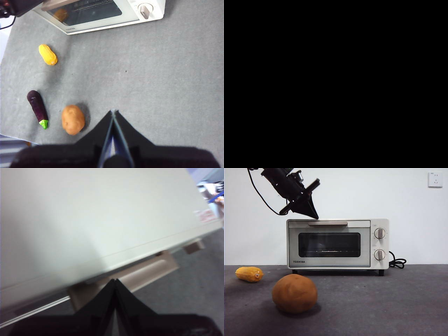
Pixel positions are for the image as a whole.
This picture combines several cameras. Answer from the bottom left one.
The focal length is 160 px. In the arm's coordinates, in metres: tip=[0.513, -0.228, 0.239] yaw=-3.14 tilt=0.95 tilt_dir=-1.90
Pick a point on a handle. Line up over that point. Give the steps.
Handle: at (140, 274)
Going straight down, the gripper lands at: (109, 294)
Gap right in the picture ≈ 0.040 m
Gap up in the picture ≈ 0.028 m
Picture right, in the arm's axes = (cos(yaw), sin(yaw)) = (cos(-3.14), sin(-3.14)) = (-1.000, -0.002)
Picture up, in the arm's axes = (-sin(yaw), cos(yaw)) = (0.002, -1.000)
Move = gap right * picture right + gap up * picture up = 0.040 * (-1.000, -0.002) + 0.028 * (0.002, -1.000) = (-0.040, -0.028) m
Target = tip + move = (0.513, -0.228) + (-0.040, -0.028) = (0.473, -0.256) m
Length of the move = sqrt((-0.040)^2 + (-0.028)^2) = 0.049 m
Lined up to begin with (within 0.02 m)? 0.049 >= 0.02, so no
